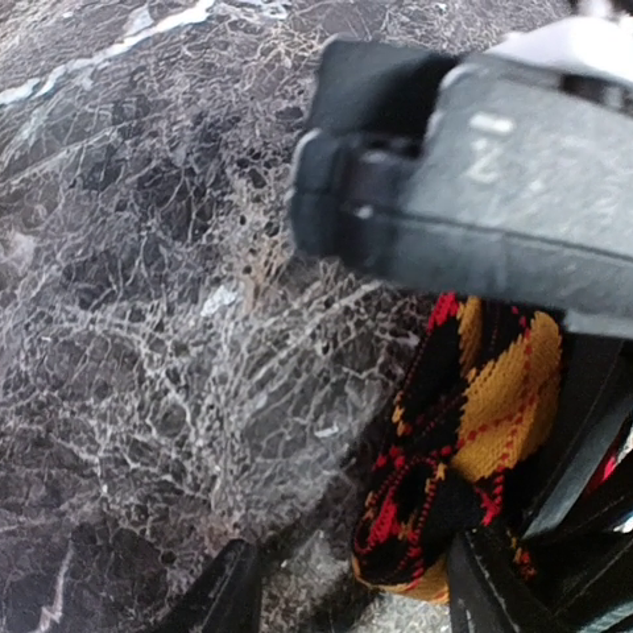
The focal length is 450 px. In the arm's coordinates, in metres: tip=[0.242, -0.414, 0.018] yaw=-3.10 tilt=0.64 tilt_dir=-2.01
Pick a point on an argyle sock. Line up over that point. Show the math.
Argyle sock: pixel (467, 422)
Where the gripper would land: (354, 558)
Gap right in the image ≈ 0.026 m
Gap up in the image ≈ 0.030 m
Image right, in the arm's axes = (cos(yaw), sin(yaw)) = (cos(-3.10), sin(-3.10)) = (-0.999, -0.042)
Image up, in the arm's axes = (-sin(yaw), cos(yaw)) = (0.042, -0.999)
Move = gap right × image right + gap up × image up = 0.026 × (-0.999, -0.042) + 0.030 × (0.042, -0.999) = (-0.025, -0.031) m
Target = tip + move = (0.242, -0.414) + (-0.025, -0.031) = (0.217, -0.445) m
Length of the move = √((-0.025)² + (-0.031)²) = 0.040 m
Already lined up (within 0.02 m)? 0.040 ≥ 0.02, so no
